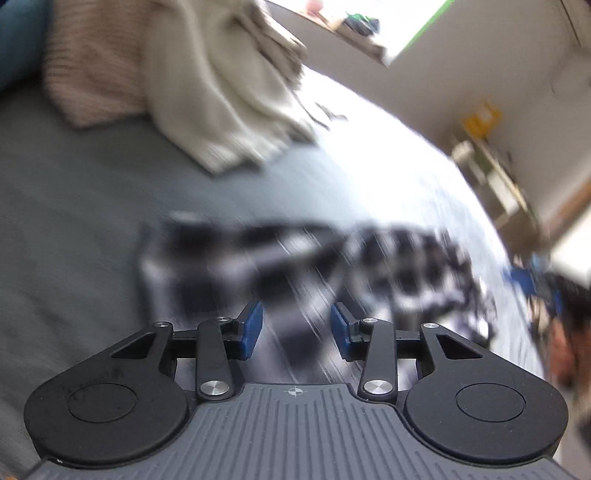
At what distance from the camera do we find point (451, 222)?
0.581 meters

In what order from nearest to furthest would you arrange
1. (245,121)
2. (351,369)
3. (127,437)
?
(127,437), (351,369), (245,121)

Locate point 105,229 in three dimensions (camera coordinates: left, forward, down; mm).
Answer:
(150, 179, -9)

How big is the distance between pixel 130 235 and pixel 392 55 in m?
1.713

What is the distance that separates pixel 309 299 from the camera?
0.758ft

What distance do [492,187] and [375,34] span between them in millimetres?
1229

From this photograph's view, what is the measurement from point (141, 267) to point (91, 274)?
4.1 centimetres

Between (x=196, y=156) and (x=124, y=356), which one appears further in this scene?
(x=196, y=156)

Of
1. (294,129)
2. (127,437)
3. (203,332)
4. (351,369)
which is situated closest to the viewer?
(127,437)

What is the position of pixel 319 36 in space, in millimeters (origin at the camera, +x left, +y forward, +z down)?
(-125, 1175, -1101)

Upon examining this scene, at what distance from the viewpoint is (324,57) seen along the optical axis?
126.7 cm

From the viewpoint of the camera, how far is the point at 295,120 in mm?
390

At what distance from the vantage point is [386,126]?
2.575ft

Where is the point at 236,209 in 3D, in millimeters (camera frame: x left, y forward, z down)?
(58, 261, -31)

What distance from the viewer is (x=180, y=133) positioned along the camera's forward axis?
270mm

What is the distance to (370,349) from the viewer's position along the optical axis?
3.07 inches

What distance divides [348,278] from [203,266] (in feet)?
0.467

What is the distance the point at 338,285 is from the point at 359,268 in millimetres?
45

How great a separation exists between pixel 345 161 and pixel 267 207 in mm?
220

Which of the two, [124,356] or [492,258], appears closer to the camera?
[124,356]

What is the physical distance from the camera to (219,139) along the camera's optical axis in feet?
0.967

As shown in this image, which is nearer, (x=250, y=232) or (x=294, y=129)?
(x=250, y=232)

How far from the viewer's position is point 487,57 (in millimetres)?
1118
